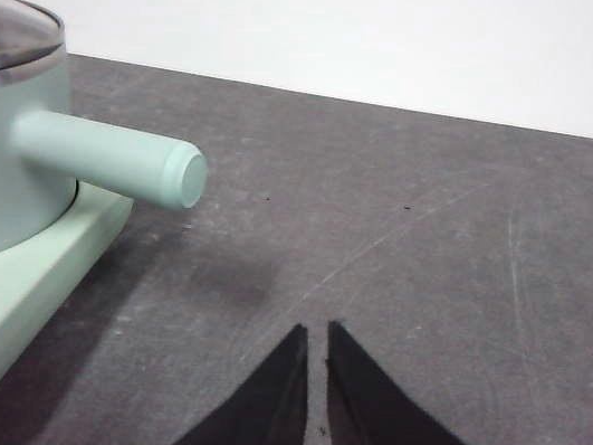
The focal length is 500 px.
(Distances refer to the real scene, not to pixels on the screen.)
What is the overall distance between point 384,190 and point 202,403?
0.947 ft

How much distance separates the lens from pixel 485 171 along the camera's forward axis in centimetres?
55.0

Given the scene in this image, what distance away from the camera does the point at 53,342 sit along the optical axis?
0.912 ft

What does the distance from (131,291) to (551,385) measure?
0.259 m

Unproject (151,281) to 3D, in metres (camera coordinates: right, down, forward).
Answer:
(-0.094, 0.038, 0.330)

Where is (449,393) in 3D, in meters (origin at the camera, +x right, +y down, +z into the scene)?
(0.085, 0.095, 0.279)

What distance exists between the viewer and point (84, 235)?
0.274m

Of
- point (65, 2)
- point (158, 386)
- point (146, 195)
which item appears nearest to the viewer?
point (146, 195)

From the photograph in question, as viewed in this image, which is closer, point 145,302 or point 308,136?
point 145,302

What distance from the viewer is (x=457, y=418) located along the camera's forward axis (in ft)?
0.867

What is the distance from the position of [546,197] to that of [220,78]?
0.452m

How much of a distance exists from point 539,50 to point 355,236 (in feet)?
1.419

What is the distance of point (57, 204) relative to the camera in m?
0.274

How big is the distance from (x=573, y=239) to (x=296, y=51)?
1.409ft

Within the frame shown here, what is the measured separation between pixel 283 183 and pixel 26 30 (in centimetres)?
24.1

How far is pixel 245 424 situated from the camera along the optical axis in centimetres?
7.9

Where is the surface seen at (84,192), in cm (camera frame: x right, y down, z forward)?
(-12.3, -1.7, 29.9)

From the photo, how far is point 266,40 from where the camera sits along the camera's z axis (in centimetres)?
68.9

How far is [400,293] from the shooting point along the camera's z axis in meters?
0.350

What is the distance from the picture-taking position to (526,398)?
11.08 inches

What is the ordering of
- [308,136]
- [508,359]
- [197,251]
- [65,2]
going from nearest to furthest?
[508,359], [197,251], [308,136], [65,2]

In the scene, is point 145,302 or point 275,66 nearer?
point 145,302

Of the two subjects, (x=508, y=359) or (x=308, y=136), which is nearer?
(x=508, y=359)
